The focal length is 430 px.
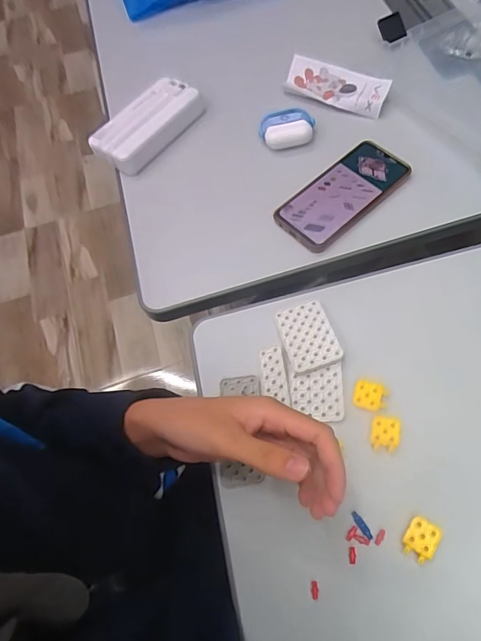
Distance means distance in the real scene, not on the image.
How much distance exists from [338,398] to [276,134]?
337mm

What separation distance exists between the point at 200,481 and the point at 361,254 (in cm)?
28.3

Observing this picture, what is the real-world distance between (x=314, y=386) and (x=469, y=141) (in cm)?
35.9

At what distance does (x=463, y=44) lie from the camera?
548mm

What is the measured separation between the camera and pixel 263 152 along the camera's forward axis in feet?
1.780

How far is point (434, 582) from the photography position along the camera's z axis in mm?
300

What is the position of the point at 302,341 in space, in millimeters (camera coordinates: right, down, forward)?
(64, 22, 410)

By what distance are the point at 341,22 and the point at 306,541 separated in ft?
2.665

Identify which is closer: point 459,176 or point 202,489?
point 202,489

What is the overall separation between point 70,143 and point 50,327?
2.148 ft

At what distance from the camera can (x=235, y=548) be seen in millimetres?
347

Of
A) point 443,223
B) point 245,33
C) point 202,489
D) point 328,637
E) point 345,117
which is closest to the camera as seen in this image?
point 328,637

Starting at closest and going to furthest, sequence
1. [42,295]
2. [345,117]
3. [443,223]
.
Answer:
1. [443,223]
2. [345,117]
3. [42,295]

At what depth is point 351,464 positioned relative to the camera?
35.7cm

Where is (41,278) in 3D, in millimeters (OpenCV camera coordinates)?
(-535, -112, 1298)

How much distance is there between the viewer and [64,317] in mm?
1243

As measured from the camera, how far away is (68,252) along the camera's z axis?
1.347 metres

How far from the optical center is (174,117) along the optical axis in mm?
573

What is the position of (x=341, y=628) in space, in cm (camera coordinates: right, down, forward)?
(7.7, 23.2, 30.3)

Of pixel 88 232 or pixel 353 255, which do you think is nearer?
pixel 353 255

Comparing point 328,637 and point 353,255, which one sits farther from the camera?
point 353,255

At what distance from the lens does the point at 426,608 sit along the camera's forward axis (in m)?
0.294

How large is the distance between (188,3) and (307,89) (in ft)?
0.992
